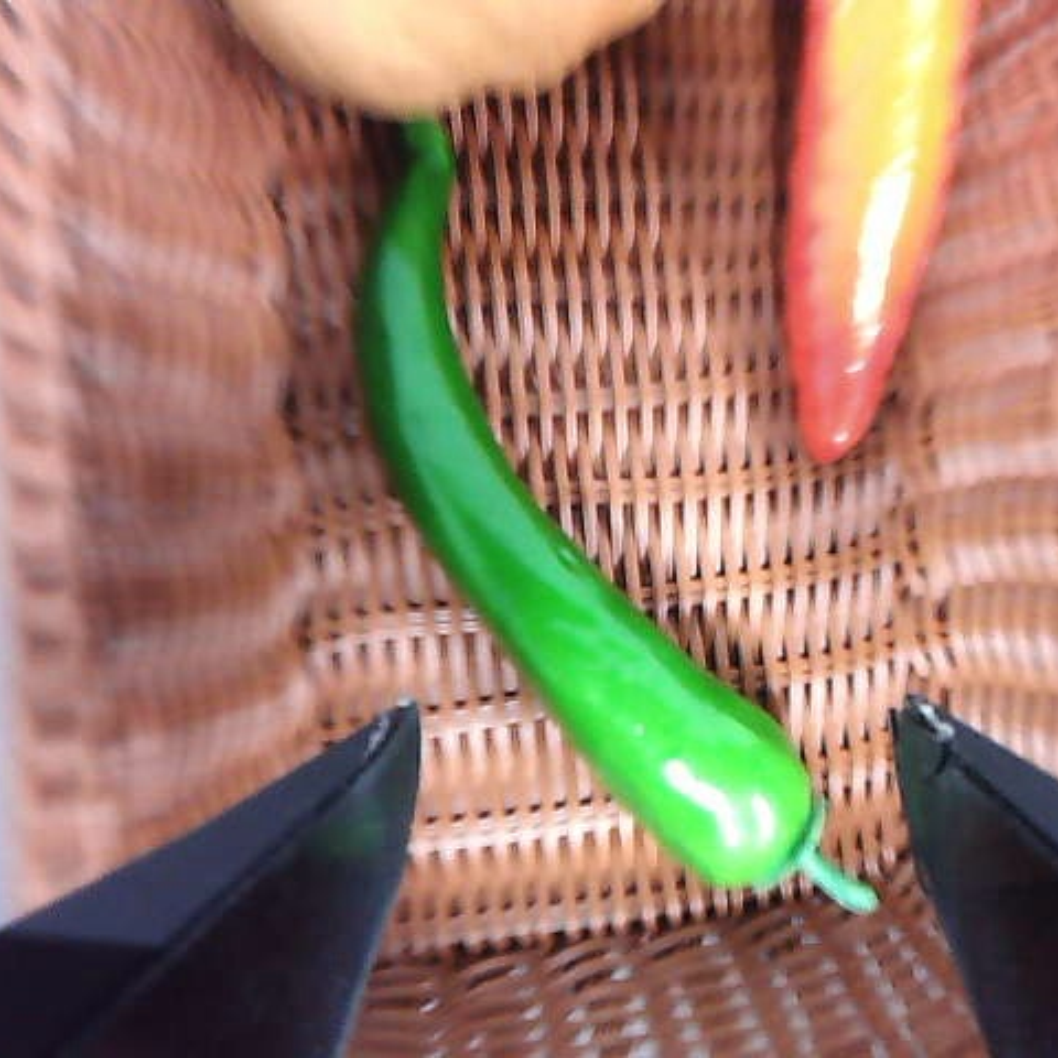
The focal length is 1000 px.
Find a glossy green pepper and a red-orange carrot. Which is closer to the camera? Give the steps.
Glossy green pepper: at (534, 596), depth ≈ 18.1 cm
Red-orange carrot: at (867, 201), depth ≈ 20.7 cm
Depths: 18.1 < 20.7
Answer: glossy green pepper
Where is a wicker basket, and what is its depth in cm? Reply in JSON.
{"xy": [999, 552], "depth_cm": 21.7}
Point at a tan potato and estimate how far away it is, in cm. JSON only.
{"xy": [424, 34], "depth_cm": 18.3}
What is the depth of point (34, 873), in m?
0.139
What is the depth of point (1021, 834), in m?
0.096
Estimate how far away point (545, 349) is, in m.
0.218
